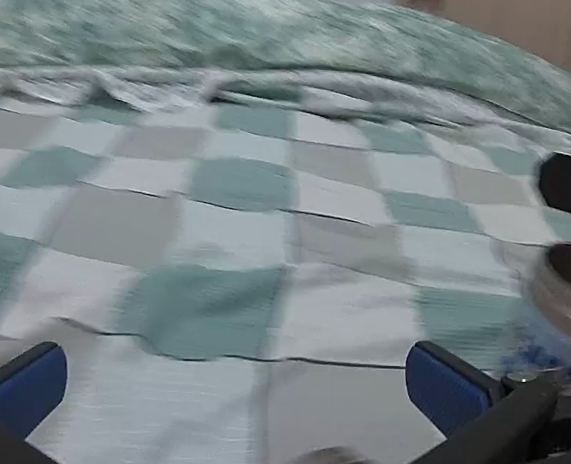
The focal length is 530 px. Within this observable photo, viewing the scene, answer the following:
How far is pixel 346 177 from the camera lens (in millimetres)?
582

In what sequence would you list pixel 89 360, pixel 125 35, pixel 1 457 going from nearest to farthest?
pixel 1 457, pixel 89 360, pixel 125 35

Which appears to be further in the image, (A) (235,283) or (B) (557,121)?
(B) (557,121)

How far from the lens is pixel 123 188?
473 mm

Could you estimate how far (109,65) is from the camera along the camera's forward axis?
78.1cm

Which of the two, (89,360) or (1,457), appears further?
(89,360)

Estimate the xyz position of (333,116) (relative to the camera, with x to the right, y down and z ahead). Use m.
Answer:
(0.072, -0.169, 0.775)

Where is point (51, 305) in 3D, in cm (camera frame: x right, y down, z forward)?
(-14.7, 4.7, 31.3)

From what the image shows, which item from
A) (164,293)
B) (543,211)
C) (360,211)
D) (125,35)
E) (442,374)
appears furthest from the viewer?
(125,35)

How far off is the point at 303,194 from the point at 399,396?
264 mm

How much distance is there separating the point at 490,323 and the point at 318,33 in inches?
24.28

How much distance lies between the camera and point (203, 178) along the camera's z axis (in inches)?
20.42

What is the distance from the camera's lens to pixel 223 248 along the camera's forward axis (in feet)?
1.346

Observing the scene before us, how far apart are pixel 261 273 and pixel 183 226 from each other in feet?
0.292

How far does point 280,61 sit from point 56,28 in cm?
40.3

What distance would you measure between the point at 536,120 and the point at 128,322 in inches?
32.61

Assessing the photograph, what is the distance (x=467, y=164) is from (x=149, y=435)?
0.575 m

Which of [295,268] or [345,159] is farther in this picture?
[345,159]

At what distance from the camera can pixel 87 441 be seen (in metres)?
0.227

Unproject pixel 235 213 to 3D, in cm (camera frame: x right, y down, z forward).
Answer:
(-4.3, -1.7, 46.6)

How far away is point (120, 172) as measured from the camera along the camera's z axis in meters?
0.512

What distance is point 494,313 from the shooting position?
385 millimetres

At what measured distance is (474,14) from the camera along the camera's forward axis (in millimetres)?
1913
